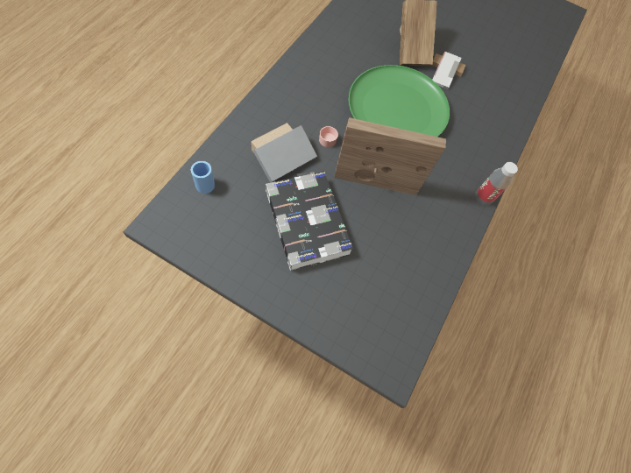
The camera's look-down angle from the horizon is 65°.
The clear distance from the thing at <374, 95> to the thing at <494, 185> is 17 centimetres.
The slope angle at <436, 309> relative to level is 0°.
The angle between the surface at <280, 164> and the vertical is 60°.
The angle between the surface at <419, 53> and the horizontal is 39°.
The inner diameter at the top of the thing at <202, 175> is 4 centimetres.
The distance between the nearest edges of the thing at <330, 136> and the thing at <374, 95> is 6 centimetres.
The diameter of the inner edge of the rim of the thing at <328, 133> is 4 centimetres.
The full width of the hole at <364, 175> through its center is 5 centimetres.
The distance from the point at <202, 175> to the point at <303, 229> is 28 centimetres.
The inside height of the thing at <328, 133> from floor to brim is 2 centimetres.
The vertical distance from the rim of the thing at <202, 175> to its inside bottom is 6 centimetres.
